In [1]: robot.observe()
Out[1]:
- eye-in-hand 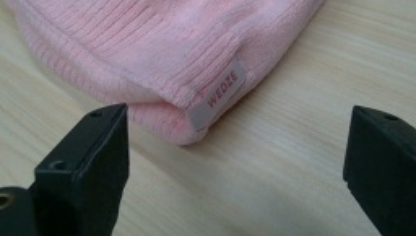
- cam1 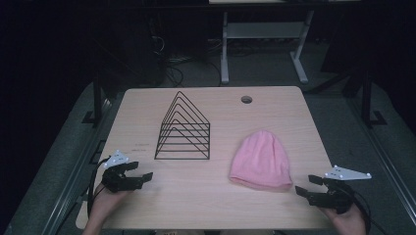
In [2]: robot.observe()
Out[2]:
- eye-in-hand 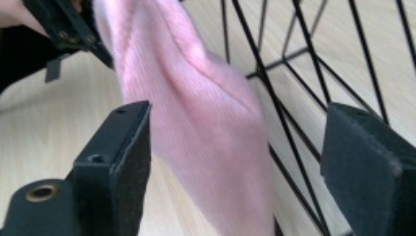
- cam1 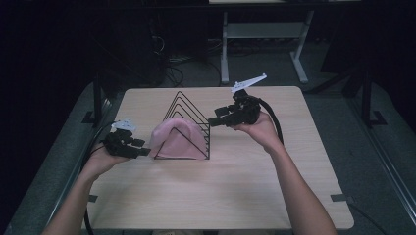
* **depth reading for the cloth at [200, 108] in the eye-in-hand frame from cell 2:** 16.7cm
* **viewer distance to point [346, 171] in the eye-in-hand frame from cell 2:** 9.1cm
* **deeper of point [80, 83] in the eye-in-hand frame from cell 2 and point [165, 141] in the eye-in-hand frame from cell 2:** point [80, 83] in the eye-in-hand frame from cell 2
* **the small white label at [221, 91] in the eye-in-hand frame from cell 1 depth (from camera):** 13.8cm
